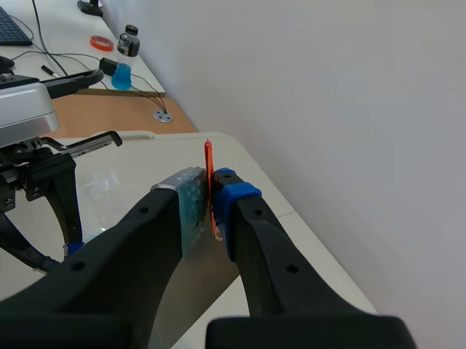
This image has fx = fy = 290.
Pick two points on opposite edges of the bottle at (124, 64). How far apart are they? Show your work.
Actual size: about 22.5 cm
Edge pixels: (120, 88), (132, 26)
Size in pixels = sqrt((132 - 120)^2 + (88 - 26)^2) = 63 px
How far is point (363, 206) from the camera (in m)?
0.660
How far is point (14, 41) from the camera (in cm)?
95.5
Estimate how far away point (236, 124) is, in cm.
93.0
